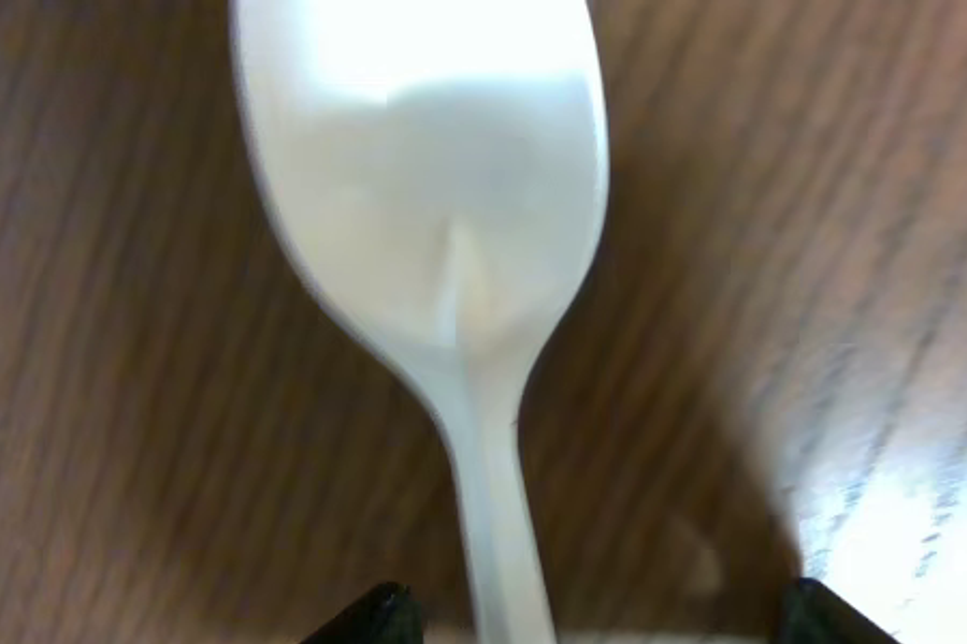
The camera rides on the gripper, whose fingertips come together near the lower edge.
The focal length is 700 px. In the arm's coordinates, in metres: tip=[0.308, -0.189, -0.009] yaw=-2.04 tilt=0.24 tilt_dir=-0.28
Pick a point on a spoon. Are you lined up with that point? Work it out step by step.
Spoon: at (424, 99)
Going straight down, the gripper lands at: (586, 626)
Gap right in the image ≈ -0.018 m
Gap up in the image ≈ 0.069 m
Image right, in the arm's axes = (cos(yaw), sin(yaw)) = (cos(-2.04), sin(-2.04)) = (-0.452, -0.892)
Image up, in the arm's axes = (-sin(yaw), cos(yaw)) = (0.892, -0.452)
Move = gap right × image right + gap up × image up = -0.018 × (-0.452, -0.892) + 0.069 × (0.892, -0.452) = (0.070, -0.015) m
New position = tip + move = (0.308, -0.189) + (0.070, -0.015) = (0.378, -0.204) m
Length of the move = √(0.070² + (-0.015)²) = 0.072 m
Lined up (within 0.02 m)? 0.072 ≥ 0.02, so no
